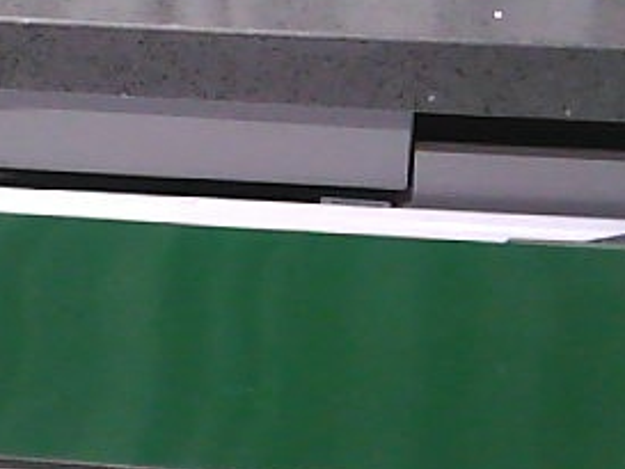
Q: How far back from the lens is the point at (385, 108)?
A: 23.1 inches
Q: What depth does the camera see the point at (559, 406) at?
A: 12.9 inches
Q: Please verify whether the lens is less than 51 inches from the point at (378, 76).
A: Yes
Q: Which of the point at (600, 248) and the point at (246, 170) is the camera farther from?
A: The point at (246, 170)
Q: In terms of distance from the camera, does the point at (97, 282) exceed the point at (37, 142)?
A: No
